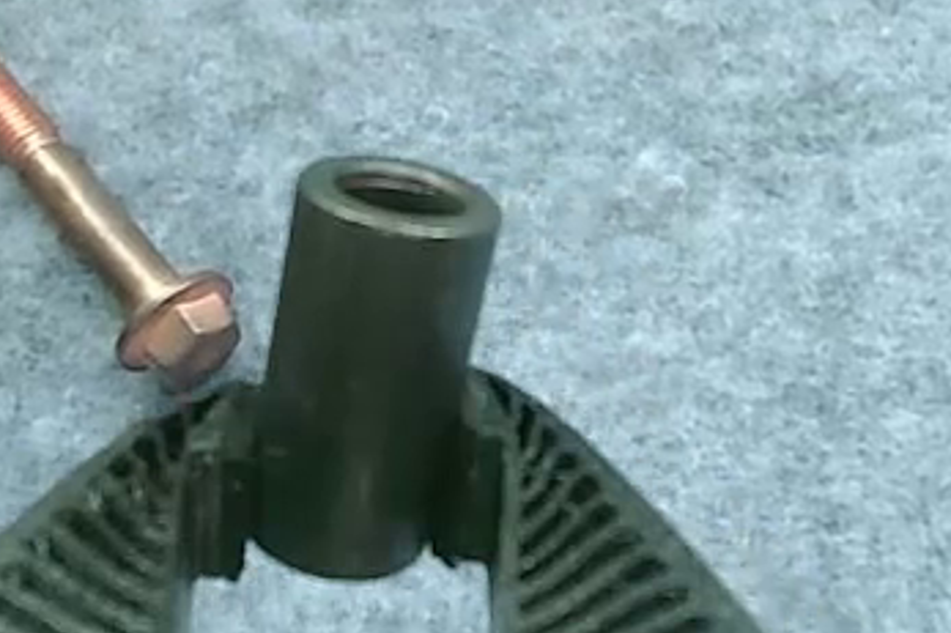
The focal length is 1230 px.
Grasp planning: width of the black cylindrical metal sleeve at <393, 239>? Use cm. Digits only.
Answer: 1.8
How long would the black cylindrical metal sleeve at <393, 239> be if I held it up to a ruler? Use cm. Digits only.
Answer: 3.9
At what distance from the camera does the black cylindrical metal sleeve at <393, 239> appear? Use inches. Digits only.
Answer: 4.1
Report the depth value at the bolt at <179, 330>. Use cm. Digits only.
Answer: 18.6
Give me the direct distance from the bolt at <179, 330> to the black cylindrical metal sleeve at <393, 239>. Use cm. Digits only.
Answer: 9.0
